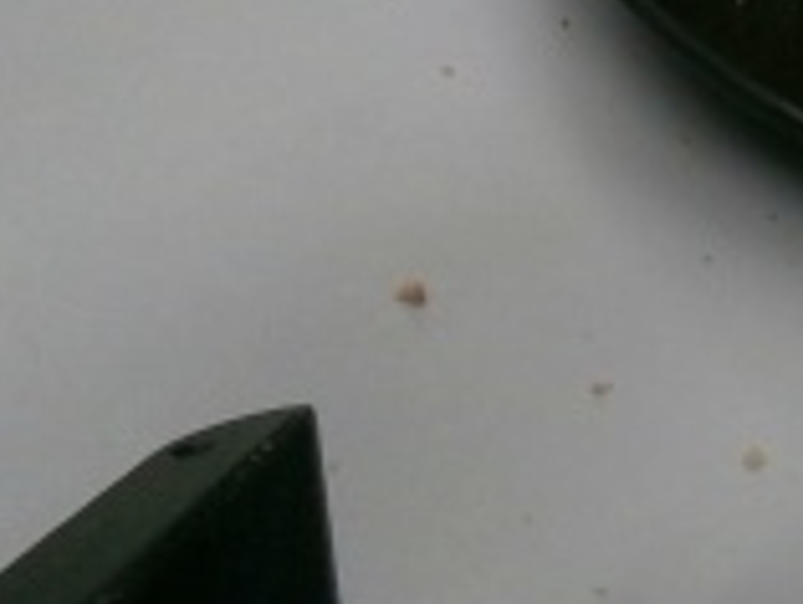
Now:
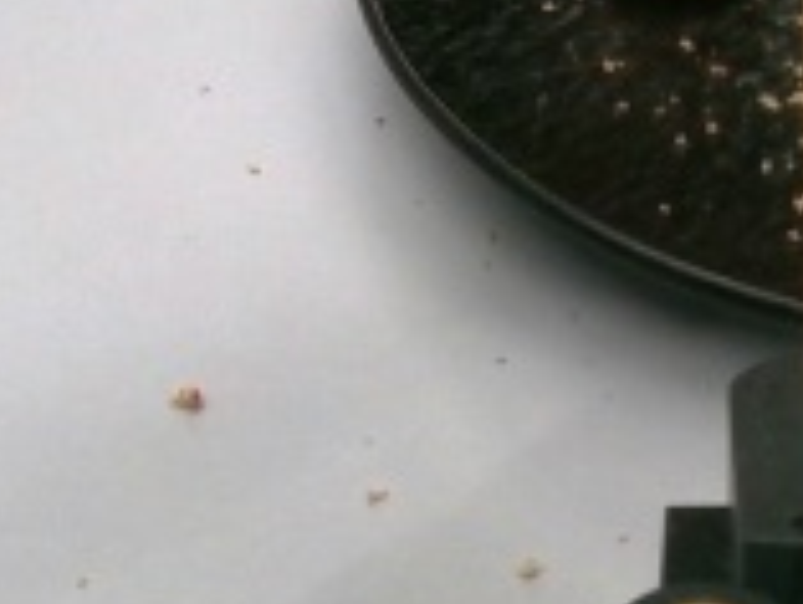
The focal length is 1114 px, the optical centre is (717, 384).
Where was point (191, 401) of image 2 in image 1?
[415, 296]
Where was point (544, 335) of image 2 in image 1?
[746, 235]
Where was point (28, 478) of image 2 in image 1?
[269, 367]
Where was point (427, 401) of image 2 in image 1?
[639, 298]
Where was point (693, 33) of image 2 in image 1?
out of view
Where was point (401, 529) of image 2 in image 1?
[627, 420]
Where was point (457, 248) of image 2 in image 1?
[653, 149]
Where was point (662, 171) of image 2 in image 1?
out of view
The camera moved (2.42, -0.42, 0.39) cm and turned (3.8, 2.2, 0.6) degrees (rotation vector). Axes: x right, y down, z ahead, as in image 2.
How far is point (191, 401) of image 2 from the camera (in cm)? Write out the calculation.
Same point in image 1: (415, 296)
Lens distortion: small
With the camera's turn undone = (415, 296) rotated by (-3.8, -2.2, -0.6) degrees = (369, 373)
Disparity in x = 369 - 191 = 178 px
Pixels from centre = 369 - 717 = -348 px
Depth = (focal length * move right - pixels from centre * move ahead) / disparity = (1114 * 2.42 - (-348) * 0.39) / 178 = (2695.88 - (-135.72)) / 178 = 2831.6 / 178 = 15.9 cm
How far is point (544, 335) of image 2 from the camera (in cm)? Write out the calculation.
Same point in image 1: (746, 235)
Lens distortion: small
With the camera's turn undone = (746, 235) rotated by (-3.8, -2.2, -0.6) degrees = (702, 310)
Disparity in x = 702 - 544 = 158 px
Pixels from centre = 702 - 717 = -15 px
Depth = (focal length * move right - pixels from centre * move ahead) / disparity = (1114 * 2.42 - (-15) * 0.39) / 158 = (2695.88 - (-5.85)) / 158 = 2701.73 / 158 = 17.1 cm
